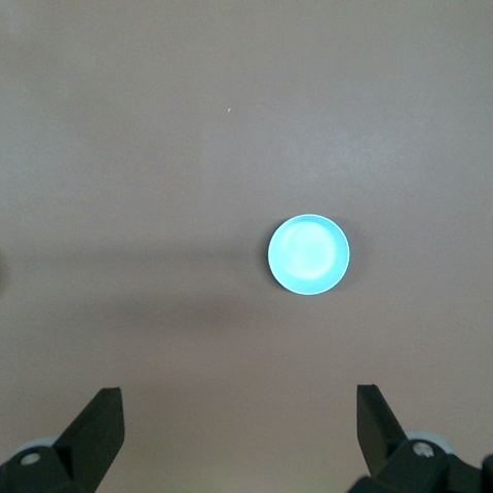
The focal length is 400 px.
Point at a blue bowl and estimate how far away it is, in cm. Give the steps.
Position in the image: (308, 247)
Endpoints: (268, 254), (348, 254)
Size in pixels = 348 - 268 = 80 px
Real size ≈ 12.1 cm
Depth = focal length * real size / size in pixels = 400 * 12.1 / 80 = 60.5 cm
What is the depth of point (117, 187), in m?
0.62
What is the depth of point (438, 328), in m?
0.64
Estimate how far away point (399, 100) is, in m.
0.60
